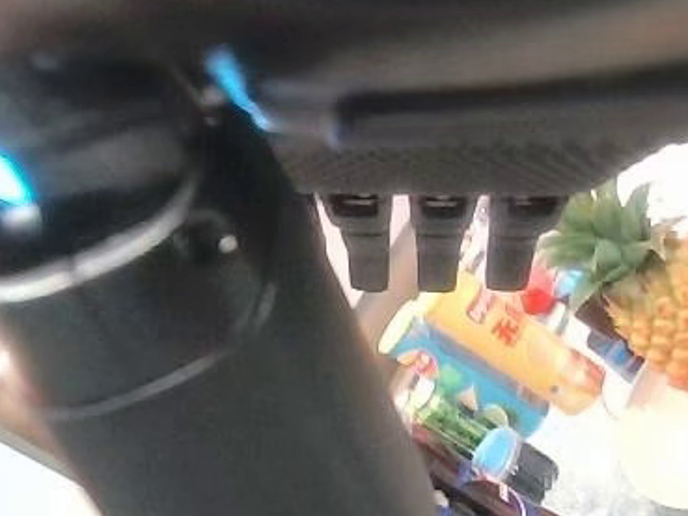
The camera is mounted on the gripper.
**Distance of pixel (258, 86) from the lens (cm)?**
5.9 cm.

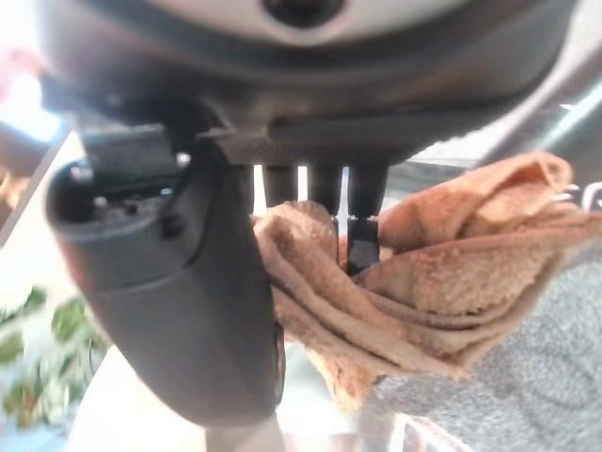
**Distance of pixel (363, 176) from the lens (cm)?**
10.7 cm.

